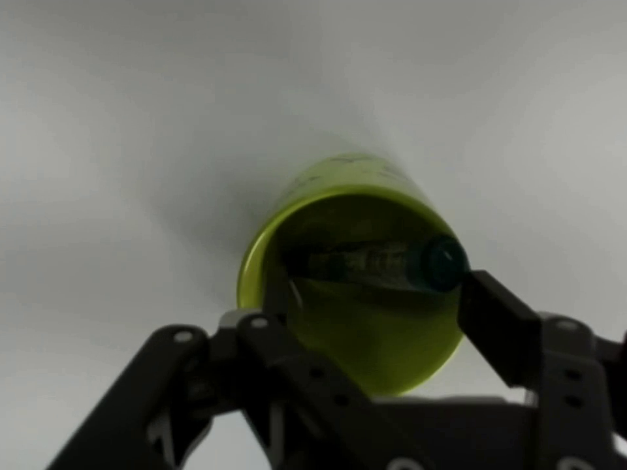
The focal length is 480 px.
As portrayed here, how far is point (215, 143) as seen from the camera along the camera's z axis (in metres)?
0.25

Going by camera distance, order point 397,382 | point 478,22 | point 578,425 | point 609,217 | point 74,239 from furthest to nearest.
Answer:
point 74,239, point 609,217, point 478,22, point 397,382, point 578,425

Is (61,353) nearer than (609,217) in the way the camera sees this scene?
No

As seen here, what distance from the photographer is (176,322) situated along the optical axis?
0.945 ft

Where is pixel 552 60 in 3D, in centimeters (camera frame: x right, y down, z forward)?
(11.2, -8.2, 23.0)

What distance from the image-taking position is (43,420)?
32.1 cm

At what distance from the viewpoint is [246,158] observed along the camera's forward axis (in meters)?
0.26

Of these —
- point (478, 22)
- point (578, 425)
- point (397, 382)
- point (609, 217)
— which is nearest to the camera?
point (578, 425)

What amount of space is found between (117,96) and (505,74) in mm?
196

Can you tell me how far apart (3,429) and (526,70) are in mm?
395

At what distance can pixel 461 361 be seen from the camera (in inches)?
11.02

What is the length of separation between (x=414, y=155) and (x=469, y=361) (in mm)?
123

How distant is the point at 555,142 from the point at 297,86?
13.0cm

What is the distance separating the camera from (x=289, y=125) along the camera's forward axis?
9.79 inches

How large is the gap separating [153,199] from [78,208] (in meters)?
0.05

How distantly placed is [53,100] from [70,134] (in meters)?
0.02

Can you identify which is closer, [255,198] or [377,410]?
[377,410]

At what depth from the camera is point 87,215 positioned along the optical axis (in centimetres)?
27.2

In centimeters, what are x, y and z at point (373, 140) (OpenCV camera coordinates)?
(3.1, -4.9, 24.8)

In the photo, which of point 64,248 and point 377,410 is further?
point 64,248

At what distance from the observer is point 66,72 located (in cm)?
24.8

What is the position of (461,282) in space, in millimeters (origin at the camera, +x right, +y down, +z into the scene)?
(48, 16, 160)

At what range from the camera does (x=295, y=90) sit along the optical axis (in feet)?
0.80
